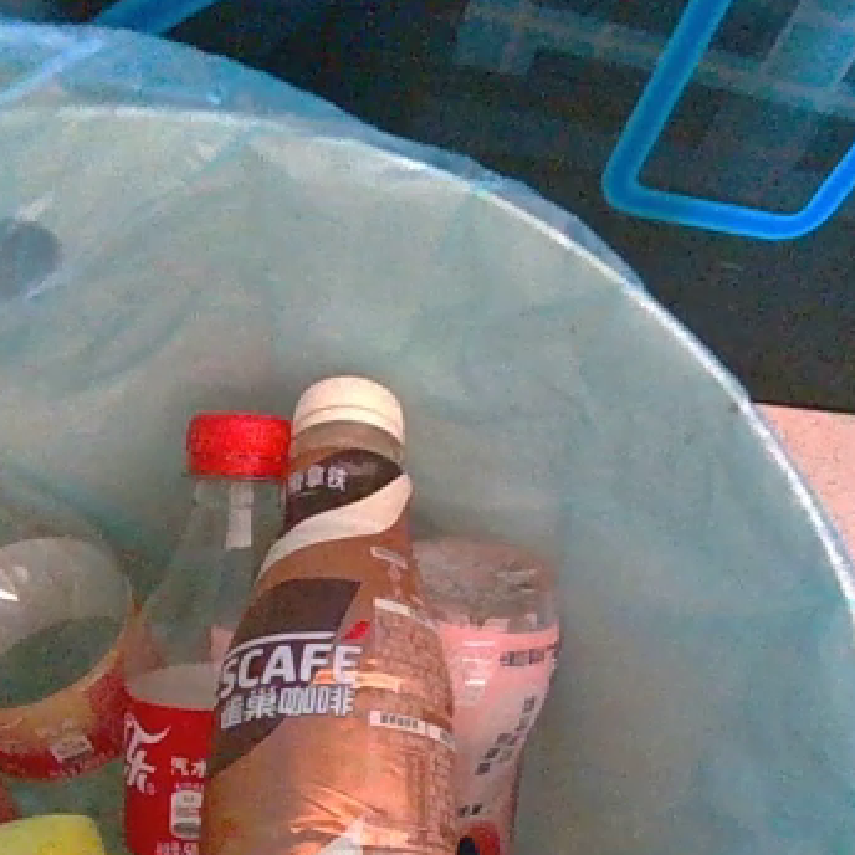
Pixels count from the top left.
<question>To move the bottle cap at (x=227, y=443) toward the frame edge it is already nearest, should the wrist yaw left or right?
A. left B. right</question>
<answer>B.</answer>
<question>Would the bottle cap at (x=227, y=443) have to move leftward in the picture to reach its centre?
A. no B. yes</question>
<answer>A.</answer>
